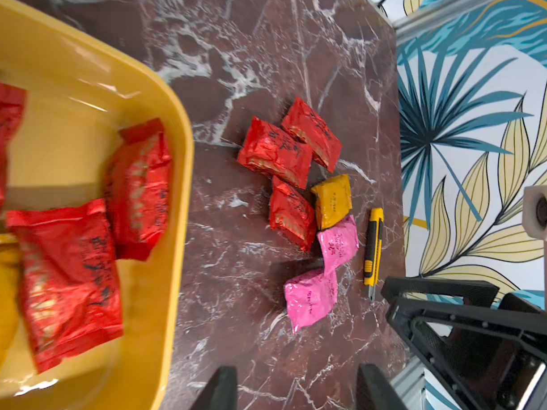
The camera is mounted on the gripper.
the pink tea bag at (313, 289) compared to the yellow utility knife at (375, 220), nearer ... the pink tea bag
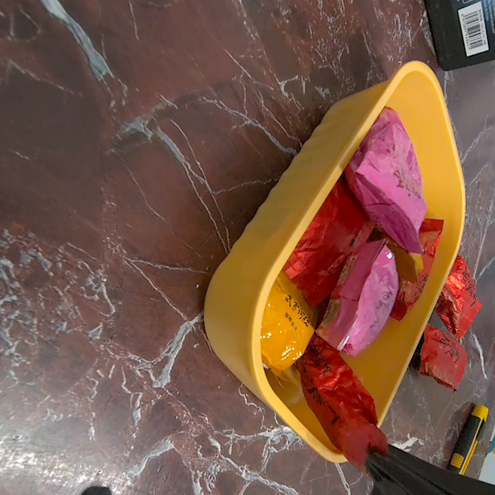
the large magenta-pink sachet at (383, 174) compared to the red tea bag at (338, 397), nearer ... the large magenta-pink sachet
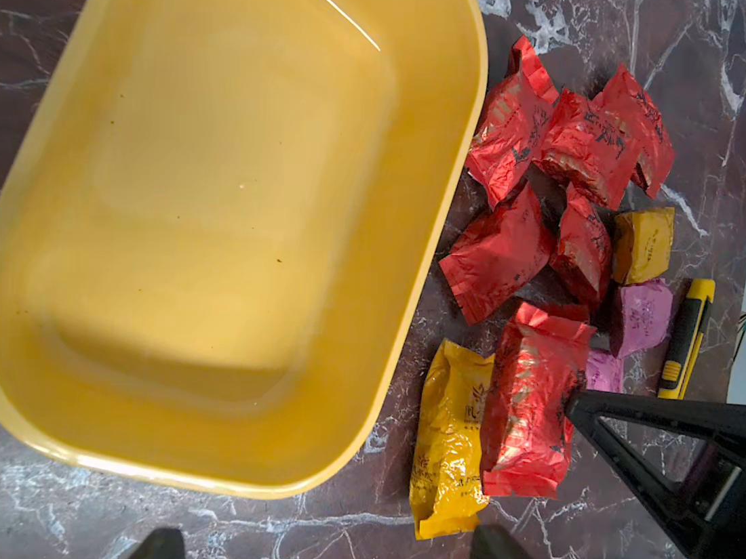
the red sachet at (501, 250) compared to the yellow utility knife at (696, 307), nearer ... the red sachet
